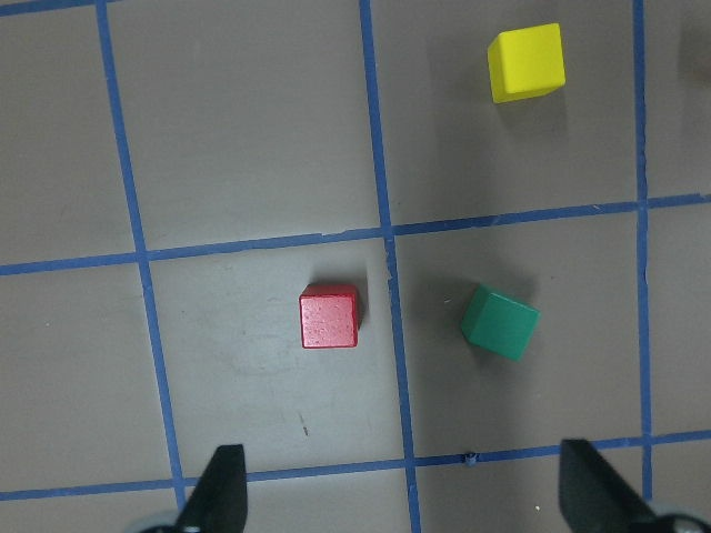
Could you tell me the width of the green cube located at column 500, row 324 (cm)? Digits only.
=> 5.9
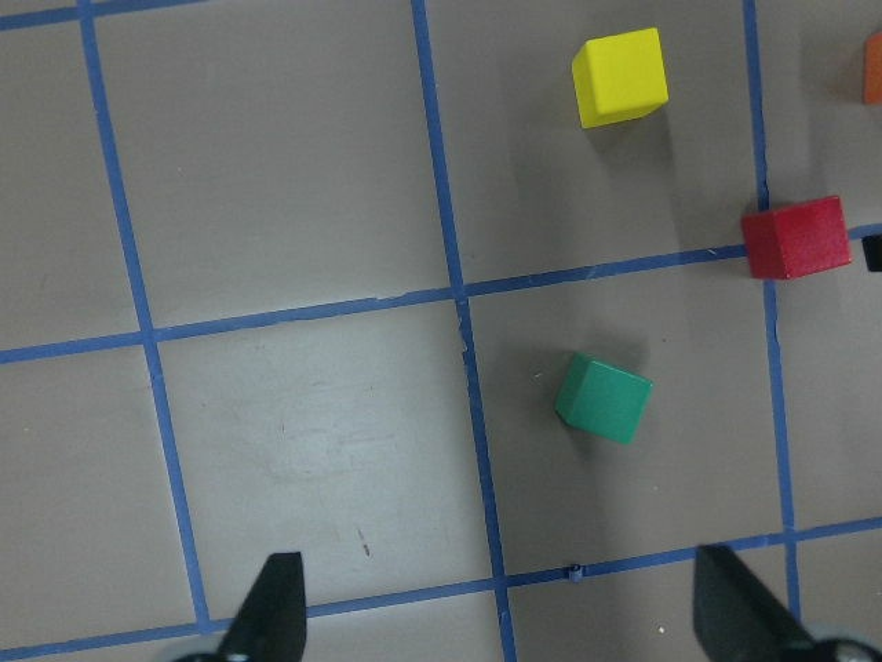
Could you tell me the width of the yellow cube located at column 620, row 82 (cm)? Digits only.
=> 5.9
